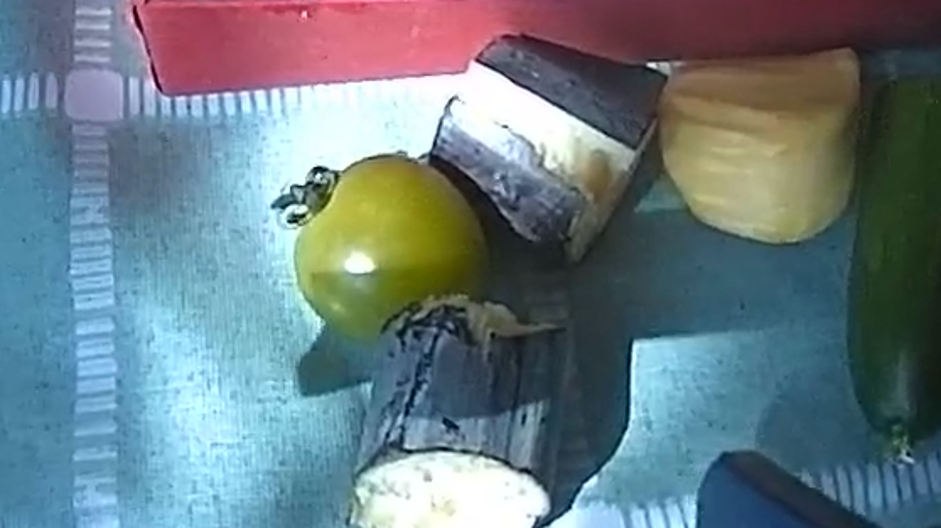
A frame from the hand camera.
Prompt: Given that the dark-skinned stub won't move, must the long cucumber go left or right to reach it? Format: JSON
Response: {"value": "left"}

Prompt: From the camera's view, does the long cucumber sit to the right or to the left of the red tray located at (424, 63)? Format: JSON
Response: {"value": "right"}

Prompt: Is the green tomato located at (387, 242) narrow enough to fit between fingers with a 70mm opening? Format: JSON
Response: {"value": true}

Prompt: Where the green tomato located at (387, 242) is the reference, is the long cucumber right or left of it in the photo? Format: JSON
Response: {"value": "right"}

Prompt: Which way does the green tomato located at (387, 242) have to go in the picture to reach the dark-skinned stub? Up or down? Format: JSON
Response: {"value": "down"}

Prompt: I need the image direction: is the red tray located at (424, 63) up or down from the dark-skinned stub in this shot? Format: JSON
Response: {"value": "up"}

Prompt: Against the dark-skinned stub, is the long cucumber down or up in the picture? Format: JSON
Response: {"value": "up"}

